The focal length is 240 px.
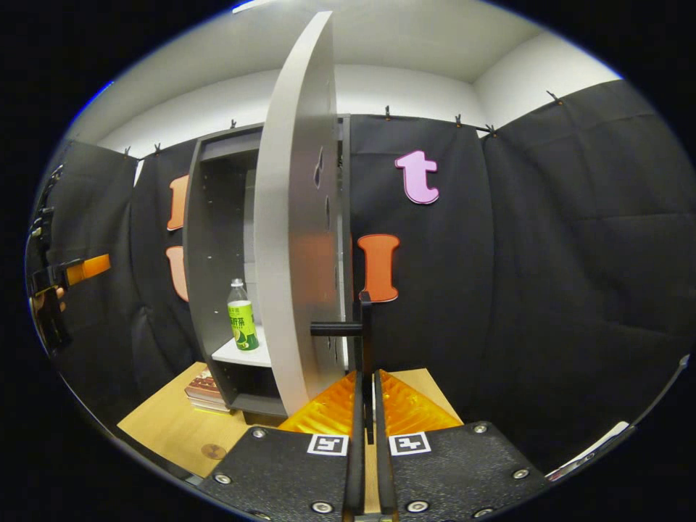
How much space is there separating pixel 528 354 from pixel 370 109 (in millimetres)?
661

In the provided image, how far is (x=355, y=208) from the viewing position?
37.2 cm

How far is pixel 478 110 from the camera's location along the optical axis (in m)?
0.44

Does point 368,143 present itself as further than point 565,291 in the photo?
Yes

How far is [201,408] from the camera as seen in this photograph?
0.21 metres

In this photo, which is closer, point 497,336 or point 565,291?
point 565,291

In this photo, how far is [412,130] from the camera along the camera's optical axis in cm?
36.5

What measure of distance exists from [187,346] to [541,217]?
74.4 centimetres

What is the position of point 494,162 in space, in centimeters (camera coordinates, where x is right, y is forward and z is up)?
(28.8, 35.6, 22.9)

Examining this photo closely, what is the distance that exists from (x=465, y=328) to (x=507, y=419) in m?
0.26

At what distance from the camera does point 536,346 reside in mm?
265

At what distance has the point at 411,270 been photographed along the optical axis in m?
0.38

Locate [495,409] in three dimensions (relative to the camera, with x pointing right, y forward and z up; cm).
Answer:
(30.7, 31.9, -36.2)

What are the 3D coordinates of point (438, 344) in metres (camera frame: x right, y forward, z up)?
(0.169, 0.390, -0.181)

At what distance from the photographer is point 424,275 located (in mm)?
383

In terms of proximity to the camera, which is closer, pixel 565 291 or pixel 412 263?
pixel 565 291

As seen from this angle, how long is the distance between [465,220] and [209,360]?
45.0 cm

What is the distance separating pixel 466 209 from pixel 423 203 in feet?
0.28

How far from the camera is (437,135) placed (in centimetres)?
36.7

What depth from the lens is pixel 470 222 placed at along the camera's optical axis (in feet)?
1.23

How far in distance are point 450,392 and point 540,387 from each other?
0.702 ft
